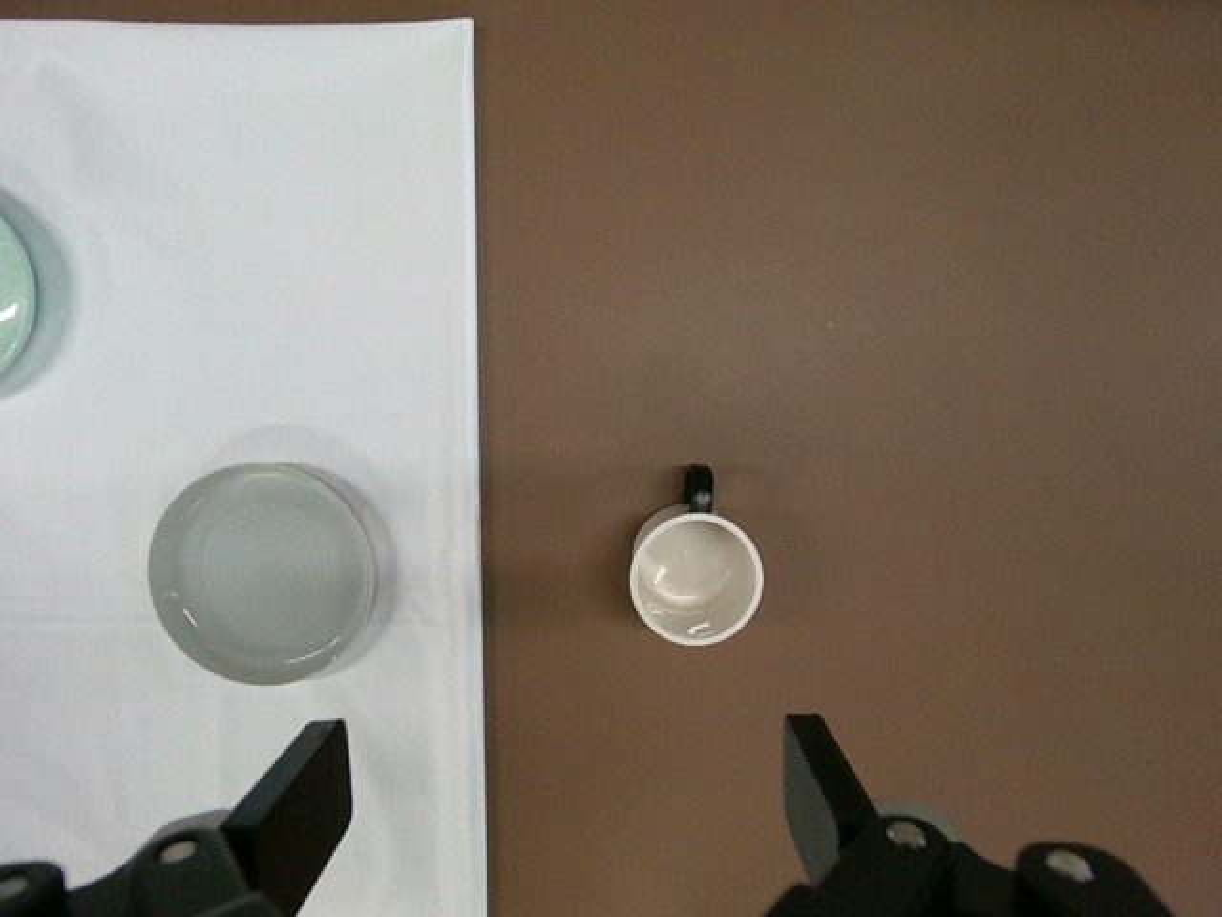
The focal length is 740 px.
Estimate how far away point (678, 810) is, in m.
0.63
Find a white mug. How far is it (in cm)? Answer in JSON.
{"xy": [695, 577], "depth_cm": 60.4}
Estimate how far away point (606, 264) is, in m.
0.59
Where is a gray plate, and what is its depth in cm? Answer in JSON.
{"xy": [262, 574], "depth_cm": 60.9}
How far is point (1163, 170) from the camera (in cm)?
57.6
